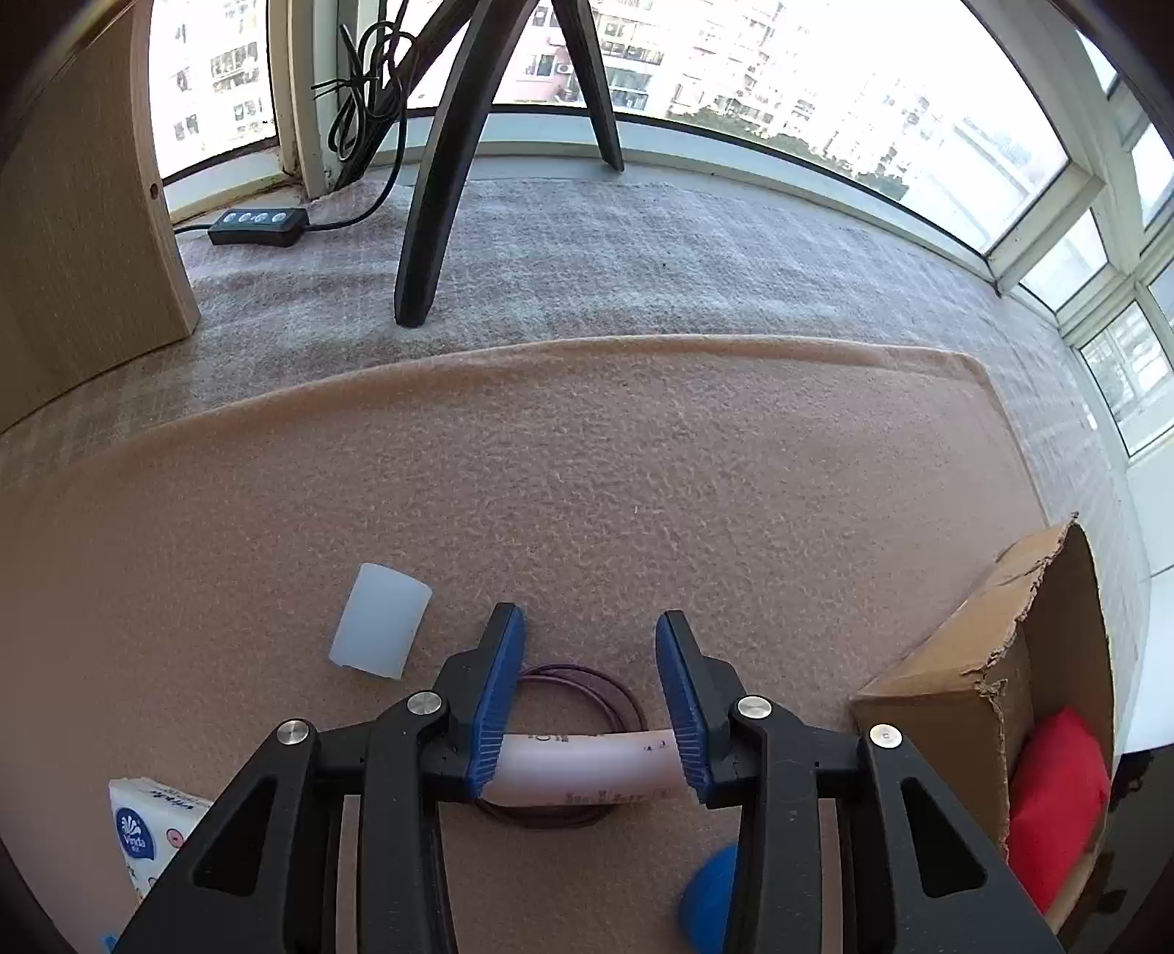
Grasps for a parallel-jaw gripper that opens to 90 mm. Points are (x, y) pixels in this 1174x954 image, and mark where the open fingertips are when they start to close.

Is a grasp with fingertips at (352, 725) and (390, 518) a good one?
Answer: Yes

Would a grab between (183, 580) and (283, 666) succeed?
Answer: No

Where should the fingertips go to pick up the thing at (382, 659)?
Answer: [[319, 595], [454, 652]]

